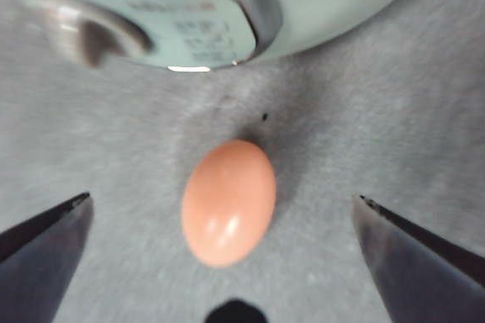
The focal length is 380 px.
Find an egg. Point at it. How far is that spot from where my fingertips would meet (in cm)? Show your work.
Where the fingertips would meet: pixel (230, 203), depth ≈ 13.4 cm
Egg: pixel (228, 200), depth ≈ 16.8 cm
Forward = object depth - fingertip depth = 16.8 - 13.4 = 3.4 cm
Right of the fingertips ≈ -0.1 cm
Down from the fingertips ≈ 0.5 cm
Distance = √(forward² + right² + down²) = √(3.4² + (-0.1)² + 0.5²) = 3.4 cm
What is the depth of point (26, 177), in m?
0.223
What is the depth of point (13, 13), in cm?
23.8
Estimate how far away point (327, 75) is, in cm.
20.2
